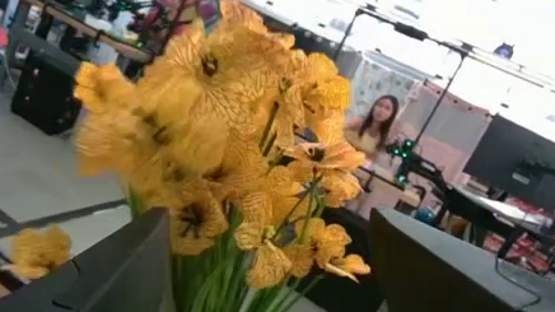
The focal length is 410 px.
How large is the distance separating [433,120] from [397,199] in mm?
818

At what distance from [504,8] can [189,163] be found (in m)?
4.058

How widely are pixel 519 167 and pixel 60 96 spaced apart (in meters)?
3.150

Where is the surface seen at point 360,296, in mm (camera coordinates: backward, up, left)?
(-2555, -854, -501)

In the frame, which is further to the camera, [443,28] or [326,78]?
[443,28]

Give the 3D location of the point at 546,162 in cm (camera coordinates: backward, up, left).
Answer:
(-273.0, -4.1, -168.7)

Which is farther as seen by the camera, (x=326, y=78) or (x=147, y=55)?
(x=147, y=55)

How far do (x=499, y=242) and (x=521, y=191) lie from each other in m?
0.356

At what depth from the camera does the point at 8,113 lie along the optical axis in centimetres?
288.1

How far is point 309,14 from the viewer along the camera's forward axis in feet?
12.333

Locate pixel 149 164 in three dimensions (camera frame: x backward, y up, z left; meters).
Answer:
(-0.142, -0.003, 0.045)

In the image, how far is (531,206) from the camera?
274.8cm

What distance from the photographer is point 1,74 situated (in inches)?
131.52

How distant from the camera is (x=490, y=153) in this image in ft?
9.185

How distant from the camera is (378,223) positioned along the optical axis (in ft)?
0.334

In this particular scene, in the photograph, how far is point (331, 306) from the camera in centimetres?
261.4

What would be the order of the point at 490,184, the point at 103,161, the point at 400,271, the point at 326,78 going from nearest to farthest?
the point at 400,271 → the point at 103,161 → the point at 326,78 → the point at 490,184

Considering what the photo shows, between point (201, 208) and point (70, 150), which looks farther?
point (70, 150)

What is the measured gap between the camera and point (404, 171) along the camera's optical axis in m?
2.972

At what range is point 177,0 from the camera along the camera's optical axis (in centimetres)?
375.4

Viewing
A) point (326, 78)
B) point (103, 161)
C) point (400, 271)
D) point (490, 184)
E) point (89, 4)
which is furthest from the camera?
point (89, 4)

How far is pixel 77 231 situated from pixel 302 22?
2663 millimetres

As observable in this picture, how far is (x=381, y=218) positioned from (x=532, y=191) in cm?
308.9
